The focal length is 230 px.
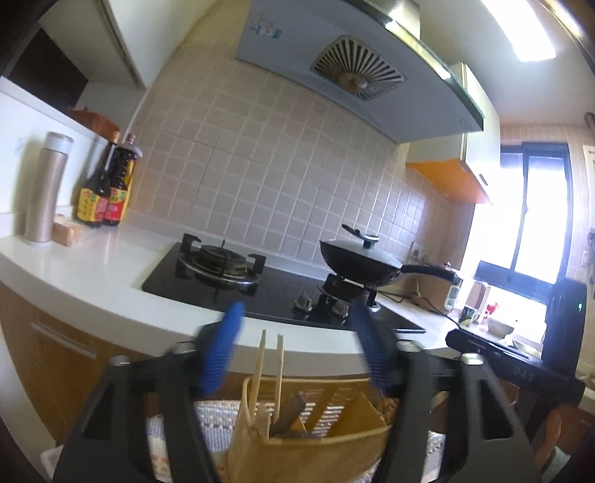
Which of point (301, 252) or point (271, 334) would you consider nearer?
point (271, 334)

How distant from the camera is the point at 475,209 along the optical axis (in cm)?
109.1

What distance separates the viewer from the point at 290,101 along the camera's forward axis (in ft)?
2.574

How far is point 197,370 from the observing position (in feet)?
0.240

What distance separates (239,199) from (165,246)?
0.332 metres

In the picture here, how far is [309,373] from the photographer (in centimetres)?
31.9

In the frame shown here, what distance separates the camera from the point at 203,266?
49.2cm

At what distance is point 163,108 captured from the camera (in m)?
0.619

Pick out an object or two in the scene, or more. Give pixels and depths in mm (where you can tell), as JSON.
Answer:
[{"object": "dark flat handle", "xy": [293, 409]}, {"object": "tan slotted utensil holder", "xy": [335, 440], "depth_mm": 120}]

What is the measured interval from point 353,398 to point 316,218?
772 millimetres

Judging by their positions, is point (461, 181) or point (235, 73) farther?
point (461, 181)

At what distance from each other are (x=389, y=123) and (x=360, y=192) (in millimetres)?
368

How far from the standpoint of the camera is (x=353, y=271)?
63.3cm

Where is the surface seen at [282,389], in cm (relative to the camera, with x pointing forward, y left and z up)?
(18.0, 1.4, -13.0)

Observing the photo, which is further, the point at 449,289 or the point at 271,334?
the point at 449,289

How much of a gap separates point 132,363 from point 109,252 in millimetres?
432

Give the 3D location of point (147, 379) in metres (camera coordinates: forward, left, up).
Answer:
(0.063, 0.058, -0.051)

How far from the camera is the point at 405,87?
23.93 inches
